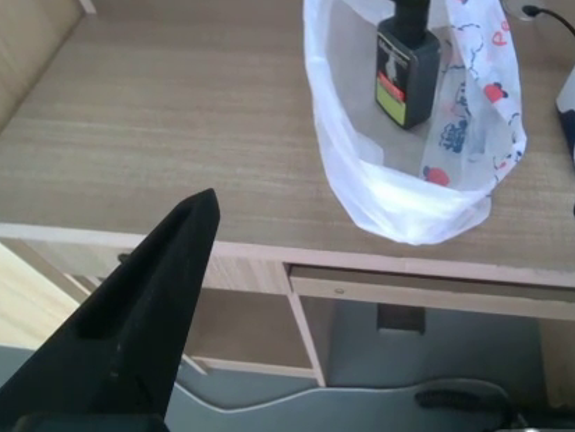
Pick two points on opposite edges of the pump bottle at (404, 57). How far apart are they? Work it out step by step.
Actual size ~ 6.3 cm
Opposite edges: (375, 57), (438, 59)
Size in pixels = sqrt((438 - 375)**2 + (59 - 57)**2) = 63 px
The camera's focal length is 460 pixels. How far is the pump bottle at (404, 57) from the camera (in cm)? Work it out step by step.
Depth = focal length * actual size / size in pixels = 460 * 6.3 / 63 = 46.0 cm
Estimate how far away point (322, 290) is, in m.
0.531
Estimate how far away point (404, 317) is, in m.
1.118
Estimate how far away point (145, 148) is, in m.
0.476
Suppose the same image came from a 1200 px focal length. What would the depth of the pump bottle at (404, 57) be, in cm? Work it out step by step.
Depth = focal length * actual size / size in pixels = 1200 * 6.3 / 63 = 120.0 cm
